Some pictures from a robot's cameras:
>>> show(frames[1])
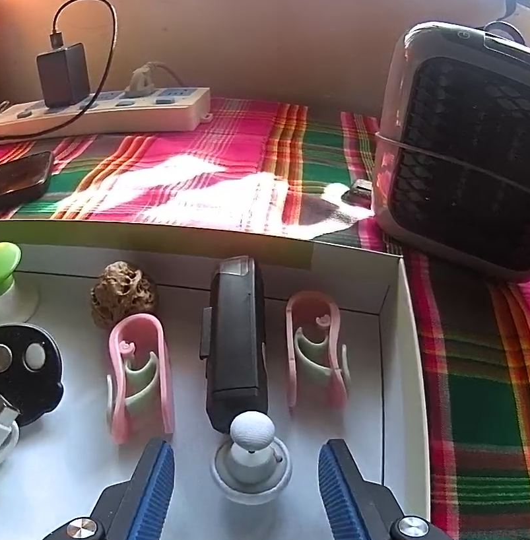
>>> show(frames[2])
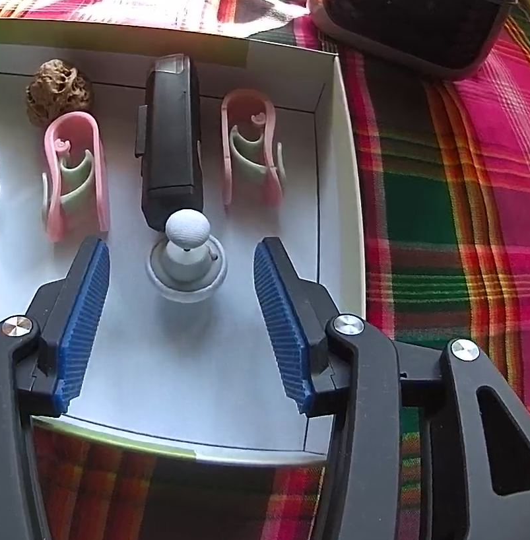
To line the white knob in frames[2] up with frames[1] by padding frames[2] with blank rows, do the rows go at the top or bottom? Top
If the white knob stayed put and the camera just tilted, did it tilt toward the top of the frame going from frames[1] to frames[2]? No
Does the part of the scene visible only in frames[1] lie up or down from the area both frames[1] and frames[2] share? Up
